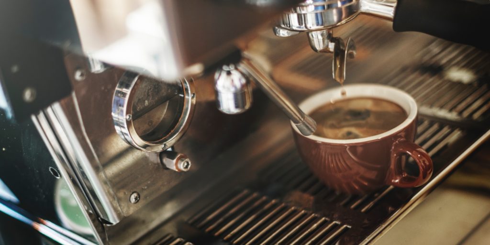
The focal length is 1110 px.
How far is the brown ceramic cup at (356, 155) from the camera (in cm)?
84.6
